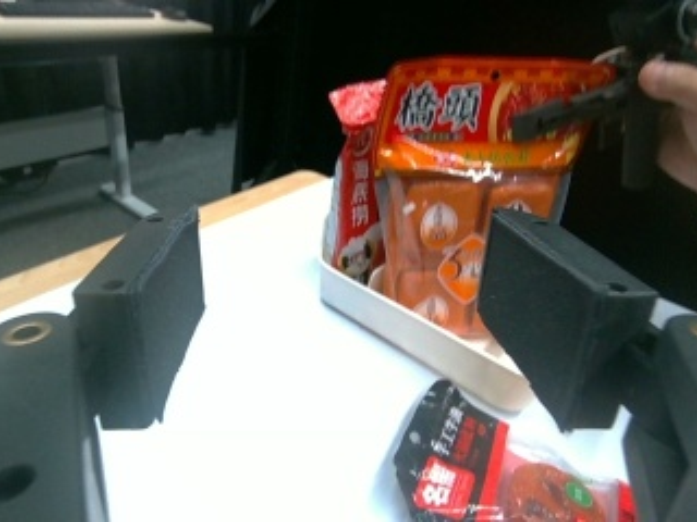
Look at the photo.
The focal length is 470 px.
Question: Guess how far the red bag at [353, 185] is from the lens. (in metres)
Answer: 0.403 metres

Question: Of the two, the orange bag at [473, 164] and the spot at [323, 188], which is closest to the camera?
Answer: The orange bag at [473, 164]

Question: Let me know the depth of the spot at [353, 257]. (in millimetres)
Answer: 434 millimetres

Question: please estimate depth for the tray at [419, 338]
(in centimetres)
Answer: 40.1 centimetres

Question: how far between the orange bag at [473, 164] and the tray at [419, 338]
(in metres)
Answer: 0.149 metres

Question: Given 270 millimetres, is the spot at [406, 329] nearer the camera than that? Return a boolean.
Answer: False

